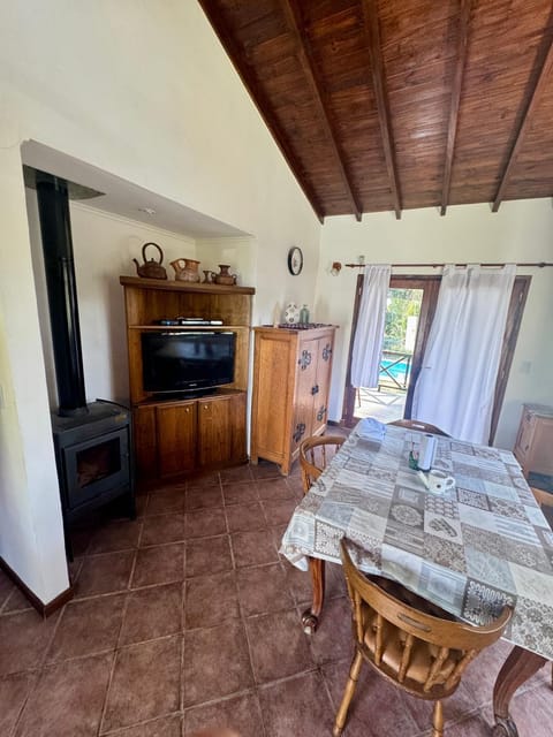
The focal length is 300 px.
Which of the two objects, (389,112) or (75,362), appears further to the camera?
(389,112)

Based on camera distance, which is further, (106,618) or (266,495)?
(266,495)

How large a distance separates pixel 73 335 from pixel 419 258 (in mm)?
3513

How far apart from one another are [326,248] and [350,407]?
218 centimetres

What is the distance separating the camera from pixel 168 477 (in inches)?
104

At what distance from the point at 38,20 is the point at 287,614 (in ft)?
9.79

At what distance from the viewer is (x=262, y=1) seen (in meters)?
1.86

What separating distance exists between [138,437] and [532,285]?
13.4 feet

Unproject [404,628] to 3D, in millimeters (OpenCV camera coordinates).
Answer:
(382, 772, 877)

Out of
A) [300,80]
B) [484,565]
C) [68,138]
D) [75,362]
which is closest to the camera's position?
[484,565]

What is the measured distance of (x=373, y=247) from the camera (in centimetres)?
365

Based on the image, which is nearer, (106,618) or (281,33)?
(106,618)

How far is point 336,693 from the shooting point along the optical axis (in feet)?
4.23

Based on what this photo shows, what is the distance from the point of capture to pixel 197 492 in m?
2.59

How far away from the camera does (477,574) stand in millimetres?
1019

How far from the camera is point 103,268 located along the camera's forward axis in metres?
2.35

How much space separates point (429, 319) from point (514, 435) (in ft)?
5.29

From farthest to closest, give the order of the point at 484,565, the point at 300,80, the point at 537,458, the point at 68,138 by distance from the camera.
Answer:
the point at 537,458 → the point at 300,80 → the point at 68,138 → the point at 484,565

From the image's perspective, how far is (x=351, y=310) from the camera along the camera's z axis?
12.9ft

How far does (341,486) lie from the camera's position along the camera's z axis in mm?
1465

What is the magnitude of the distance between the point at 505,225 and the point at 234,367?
10.3 ft

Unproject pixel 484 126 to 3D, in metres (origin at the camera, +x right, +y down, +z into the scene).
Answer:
(1.68, -1.96, 2.38)

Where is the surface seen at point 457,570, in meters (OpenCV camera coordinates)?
(0.63, 0.70, 1.03)
